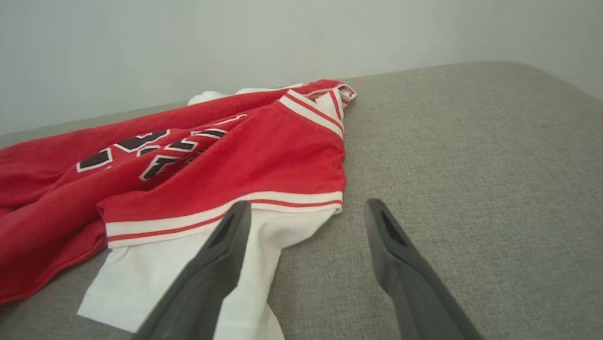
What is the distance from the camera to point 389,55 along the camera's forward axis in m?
0.563

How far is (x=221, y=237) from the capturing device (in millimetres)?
91

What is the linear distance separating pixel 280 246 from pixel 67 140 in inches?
9.75

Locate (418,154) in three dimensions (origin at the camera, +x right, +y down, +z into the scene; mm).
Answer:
(99, -13, 237)

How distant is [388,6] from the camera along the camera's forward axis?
0.522 meters

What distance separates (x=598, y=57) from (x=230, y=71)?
0.727 metres

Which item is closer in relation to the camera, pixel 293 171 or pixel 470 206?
pixel 470 206

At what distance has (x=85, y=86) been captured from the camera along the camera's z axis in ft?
2.051

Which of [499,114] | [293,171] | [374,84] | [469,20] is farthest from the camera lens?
[469,20]

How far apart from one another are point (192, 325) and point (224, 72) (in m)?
0.597

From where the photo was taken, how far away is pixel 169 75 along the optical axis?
60.9 cm

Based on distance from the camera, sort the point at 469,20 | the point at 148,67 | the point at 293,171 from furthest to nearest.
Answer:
1. the point at 148,67
2. the point at 469,20
3. the point at 293,171

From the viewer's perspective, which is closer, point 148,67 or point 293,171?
point 293,171

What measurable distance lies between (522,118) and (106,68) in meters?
0.710

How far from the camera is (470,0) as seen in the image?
1.651 feet

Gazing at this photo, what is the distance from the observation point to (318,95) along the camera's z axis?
0.275 meters

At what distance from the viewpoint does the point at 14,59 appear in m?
0.599

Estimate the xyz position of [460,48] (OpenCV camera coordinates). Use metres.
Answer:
(0.303, -0.231, 0.546)

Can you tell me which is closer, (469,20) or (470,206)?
(470,206)

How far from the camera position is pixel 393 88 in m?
0.362

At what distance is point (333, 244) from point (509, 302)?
101mm

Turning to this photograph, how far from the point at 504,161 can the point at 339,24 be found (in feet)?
1.394

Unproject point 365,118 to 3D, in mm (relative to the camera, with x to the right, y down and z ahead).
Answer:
(68, -53, 300)
